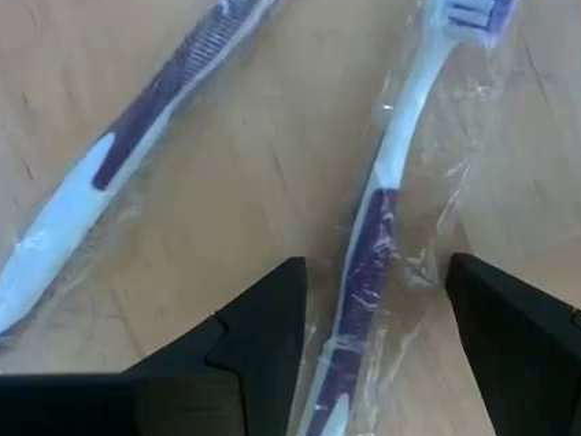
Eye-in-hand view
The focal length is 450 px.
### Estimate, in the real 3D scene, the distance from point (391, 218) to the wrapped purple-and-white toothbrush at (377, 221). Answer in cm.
about 0.3 centimeters

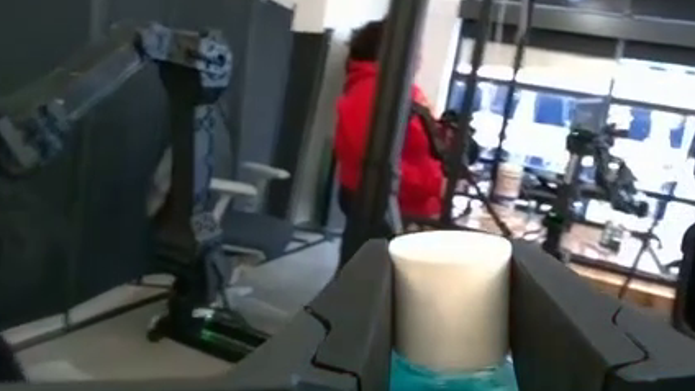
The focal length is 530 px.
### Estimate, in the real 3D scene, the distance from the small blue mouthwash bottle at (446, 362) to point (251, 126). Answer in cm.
about 332.3 centimeters

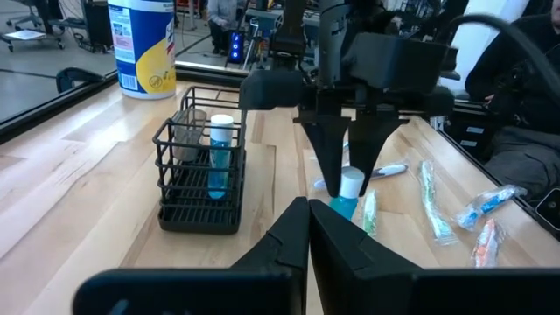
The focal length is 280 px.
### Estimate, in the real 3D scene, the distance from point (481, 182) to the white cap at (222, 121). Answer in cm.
about 46.3 centimeters

